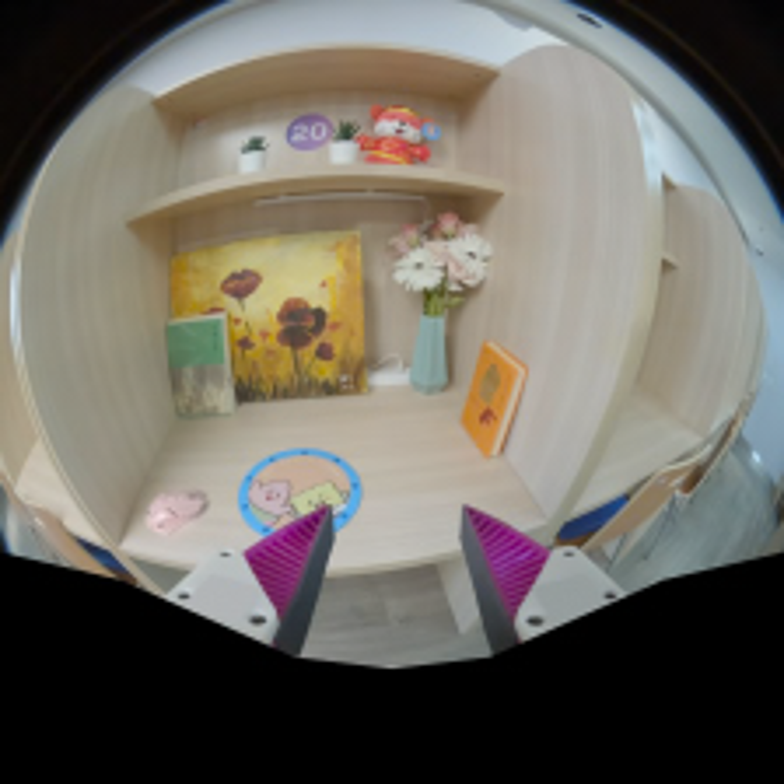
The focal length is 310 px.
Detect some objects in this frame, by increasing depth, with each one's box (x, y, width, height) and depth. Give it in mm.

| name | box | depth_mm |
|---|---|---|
| small potted plant | [238, 136, 32, 36] | 385 |
| small potted plant | [329, 119, 31, 45] | 410 |
| red plush toy | [357, 105, 73, 59] | 480 |
| orange book | [462, 343, 66, 115] | 533 |
| flower bouquet | [388, 214, 106, 178] | 575 |
| green book | [168, 312, 66, 104] | 631 |
| yellow flower painting | [172, 231, 196, 171] | 664 |
| teal vase | [410, 315, 38, 81] | 732 |
| white power strip | [368, 368, 42, 20] | 815 |

